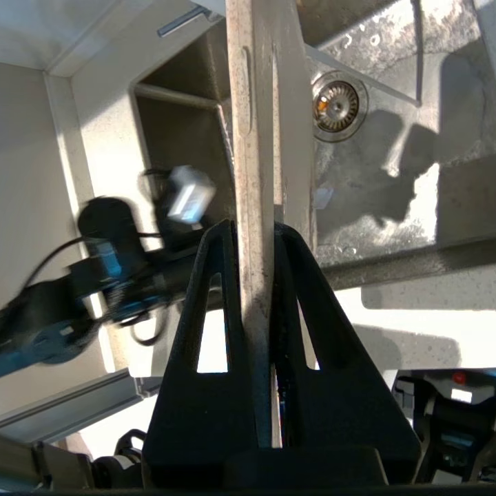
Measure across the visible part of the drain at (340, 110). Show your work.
True size ~ 11.1 cm
Endpoints: (339, 71), (341, 140)
Apparent size = sqrt((341 - 339)**2 + (140 - 71)**2) = 69 px
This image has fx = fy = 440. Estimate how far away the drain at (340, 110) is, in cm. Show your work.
Depth = focal length * true size / apparent size = 440 * 11.1 / 69 = 70.8 cm
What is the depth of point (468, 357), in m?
0.453
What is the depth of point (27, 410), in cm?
73.9
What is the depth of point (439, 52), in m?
0.608
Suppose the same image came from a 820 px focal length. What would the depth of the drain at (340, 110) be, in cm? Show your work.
Depth = focal length * true size / apparent size = 820 * 11.1 / 69 = 131.9 cm
